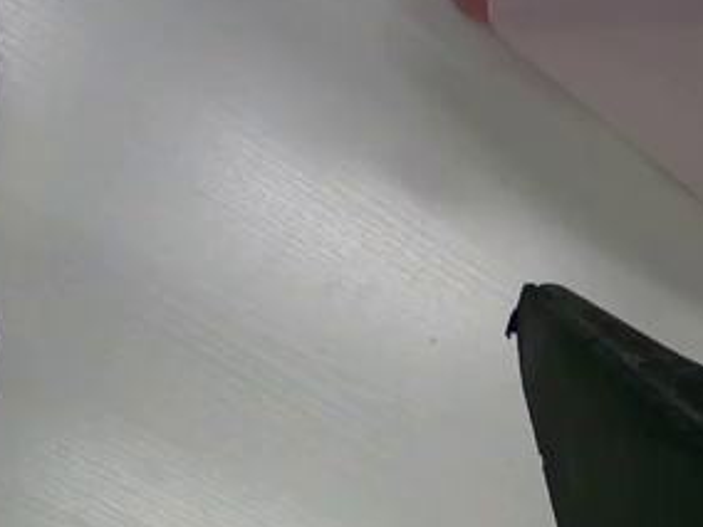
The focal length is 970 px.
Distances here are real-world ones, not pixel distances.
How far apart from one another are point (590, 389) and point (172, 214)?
302 millimetres

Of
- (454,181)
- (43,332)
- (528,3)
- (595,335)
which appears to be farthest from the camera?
(454,181)

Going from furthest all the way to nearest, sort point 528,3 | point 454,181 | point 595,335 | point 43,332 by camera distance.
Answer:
1. point 454,181
2. point 43,332
3. point 528,3
4. point 595,335

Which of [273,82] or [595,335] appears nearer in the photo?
[595,335]

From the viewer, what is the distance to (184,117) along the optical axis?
396 mm

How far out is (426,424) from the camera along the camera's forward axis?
18.57 inches

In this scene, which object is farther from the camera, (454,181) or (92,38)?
(454,181)

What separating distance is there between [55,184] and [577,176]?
0.253 m

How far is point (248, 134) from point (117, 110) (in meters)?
0.057

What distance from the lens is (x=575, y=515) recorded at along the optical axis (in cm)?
12.8

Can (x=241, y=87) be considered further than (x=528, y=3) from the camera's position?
Yes

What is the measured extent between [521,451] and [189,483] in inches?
6.74

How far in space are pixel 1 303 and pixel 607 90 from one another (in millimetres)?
245

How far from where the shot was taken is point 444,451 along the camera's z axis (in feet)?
1.570

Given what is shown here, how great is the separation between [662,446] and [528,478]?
0.421 meters

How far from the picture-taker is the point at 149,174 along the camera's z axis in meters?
0.394

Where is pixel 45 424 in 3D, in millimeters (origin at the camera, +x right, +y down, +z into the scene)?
(-126, 66, 395)

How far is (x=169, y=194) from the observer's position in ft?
1.309

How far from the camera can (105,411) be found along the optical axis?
404mm

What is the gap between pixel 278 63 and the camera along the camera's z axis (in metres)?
0.409

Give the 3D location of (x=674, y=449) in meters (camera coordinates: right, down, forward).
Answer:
(0.030, 0.017, 0.094)

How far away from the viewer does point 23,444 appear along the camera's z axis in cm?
39.2

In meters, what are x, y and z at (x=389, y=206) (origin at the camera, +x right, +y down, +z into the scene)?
(0.017, -0.026, 0.443)
